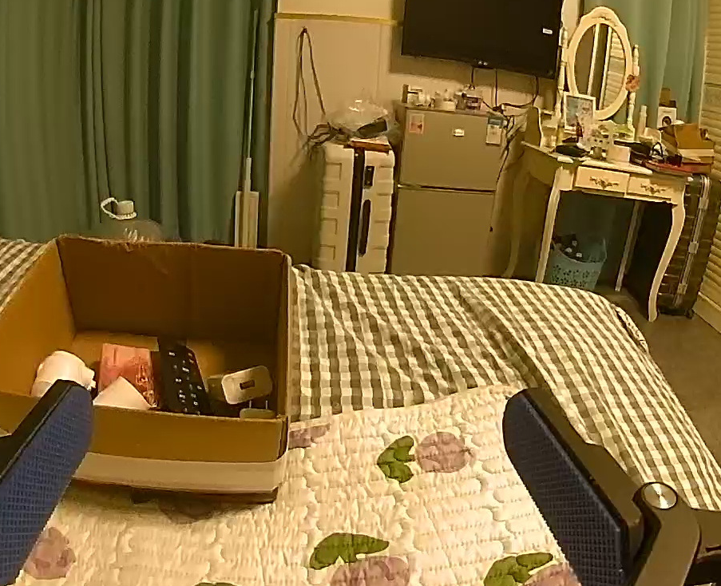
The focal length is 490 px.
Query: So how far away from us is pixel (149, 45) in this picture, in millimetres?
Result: 1852 millimetres
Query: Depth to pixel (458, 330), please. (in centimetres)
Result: 52.0 centimetres
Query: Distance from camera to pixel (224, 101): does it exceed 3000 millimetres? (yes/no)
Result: no
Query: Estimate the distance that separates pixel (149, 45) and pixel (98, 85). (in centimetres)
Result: 30.4 centimetres
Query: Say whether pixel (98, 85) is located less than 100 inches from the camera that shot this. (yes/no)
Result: yes
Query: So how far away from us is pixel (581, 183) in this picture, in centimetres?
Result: 173.2 centimetres
